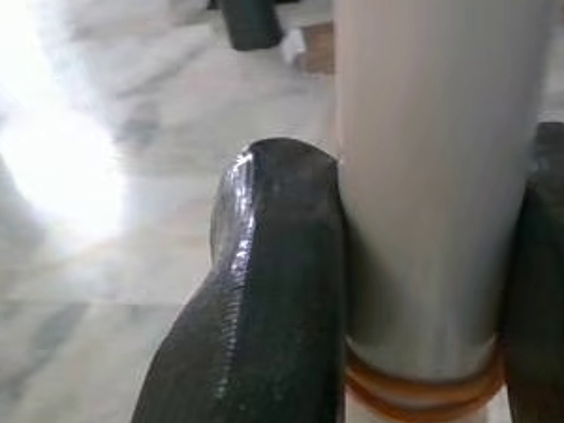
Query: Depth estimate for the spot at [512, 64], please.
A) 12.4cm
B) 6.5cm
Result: B
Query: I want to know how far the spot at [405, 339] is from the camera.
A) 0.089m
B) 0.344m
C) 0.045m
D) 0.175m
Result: A
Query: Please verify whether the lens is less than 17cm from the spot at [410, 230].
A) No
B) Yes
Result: B
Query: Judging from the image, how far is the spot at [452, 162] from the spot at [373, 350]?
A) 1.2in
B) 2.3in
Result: A
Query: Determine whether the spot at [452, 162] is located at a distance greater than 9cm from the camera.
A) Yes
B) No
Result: B
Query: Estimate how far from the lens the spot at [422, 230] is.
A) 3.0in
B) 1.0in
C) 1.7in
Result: A
